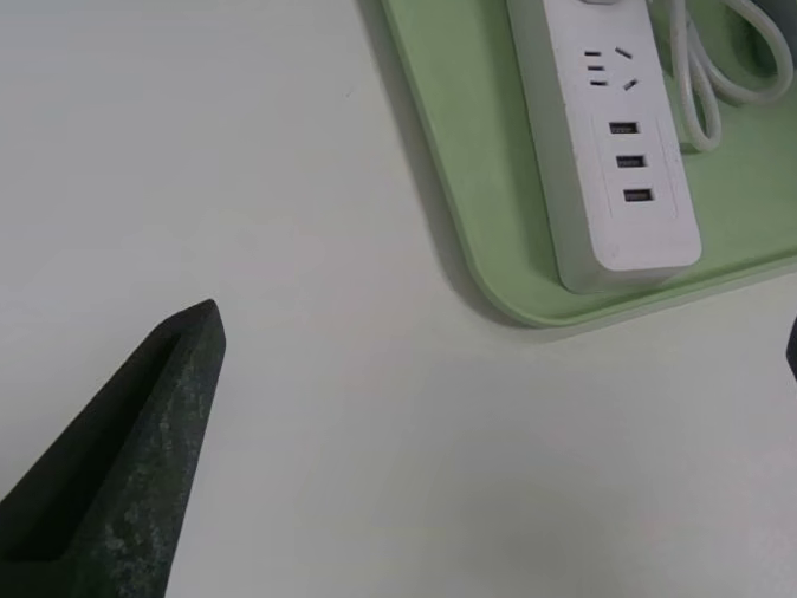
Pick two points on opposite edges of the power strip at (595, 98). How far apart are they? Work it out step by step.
Actual span ≈ 5.5 cm
Endpoints: (528, 111), (663, 85)
Span in pixels = √((663 − 528)² + (111 − 85)²) = 137 px
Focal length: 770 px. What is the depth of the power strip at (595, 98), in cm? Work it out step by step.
Distance = focal length × actual span ÷ span in pixels = 770 × 5.5 ÷ 137 = 30.9 cm
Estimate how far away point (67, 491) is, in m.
0.084
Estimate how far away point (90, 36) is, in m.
0.275
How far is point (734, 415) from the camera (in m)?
0.323
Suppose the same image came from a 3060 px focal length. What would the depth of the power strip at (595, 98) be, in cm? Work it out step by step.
Distance = focal length × actual span ÷ span in pixels = 3060 × 5.5 ÷ 137 = 122.8 cm
